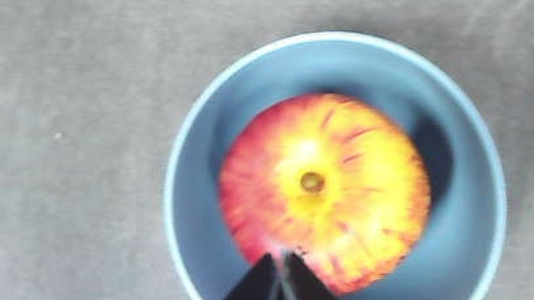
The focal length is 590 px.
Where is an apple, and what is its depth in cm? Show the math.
Position in the image: (326, 182)
Edges: (226, 153), (425, 224)
Size in the image = √((425 - 226)² + (224 - 153)²) = 211 px
Real size ≈ 7.4 cm
Distance from the camera = focal length × real size / size in the image = 590 × 7.4 / 211 = 20.7 cm
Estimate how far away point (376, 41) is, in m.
0.203
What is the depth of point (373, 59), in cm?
21.9
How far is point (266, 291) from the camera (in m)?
0.107
